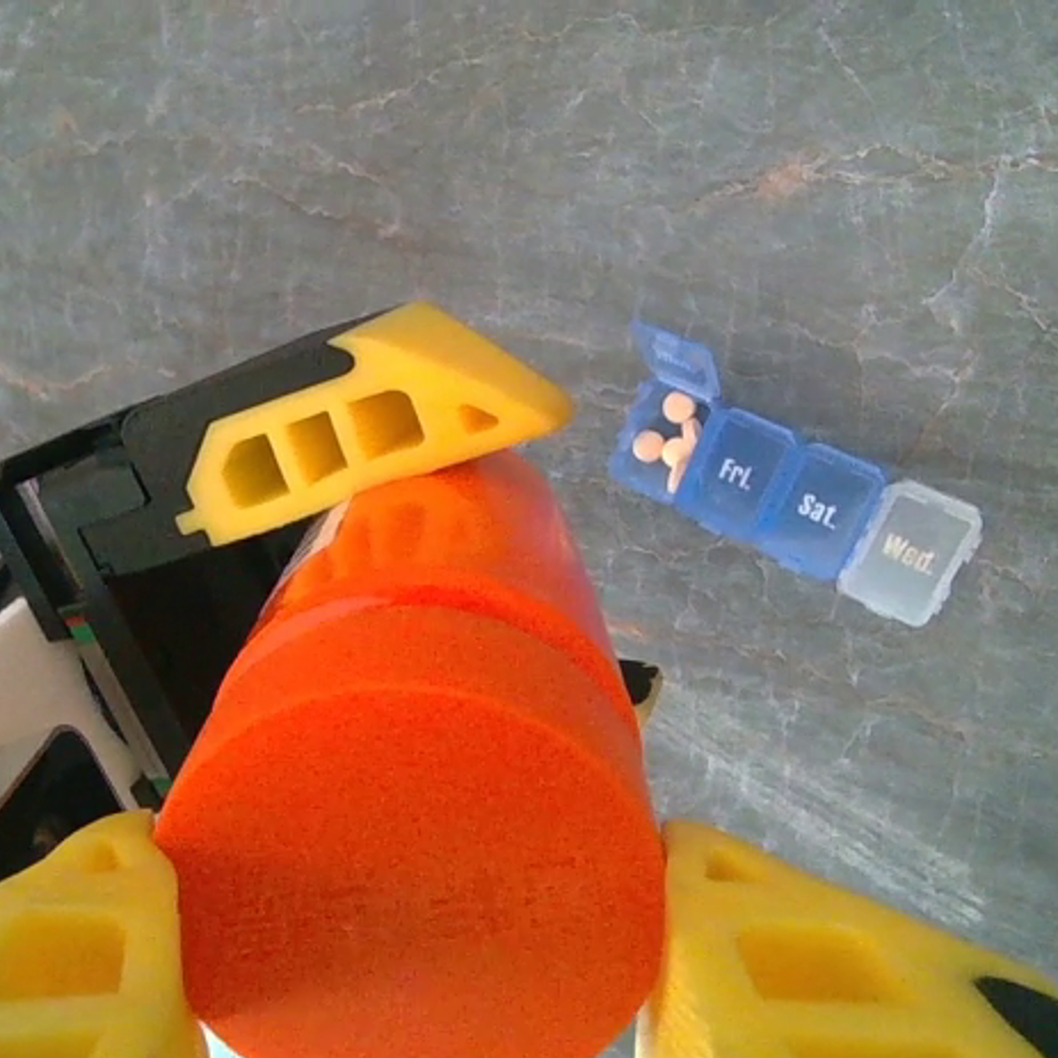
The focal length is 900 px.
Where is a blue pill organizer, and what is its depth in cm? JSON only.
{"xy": [812, 503], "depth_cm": 28.3}
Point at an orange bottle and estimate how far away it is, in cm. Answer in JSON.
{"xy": [407, 832], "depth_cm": 7.9}
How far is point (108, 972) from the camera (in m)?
0.071
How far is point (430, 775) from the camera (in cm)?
7.7
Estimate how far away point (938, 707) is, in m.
0.294
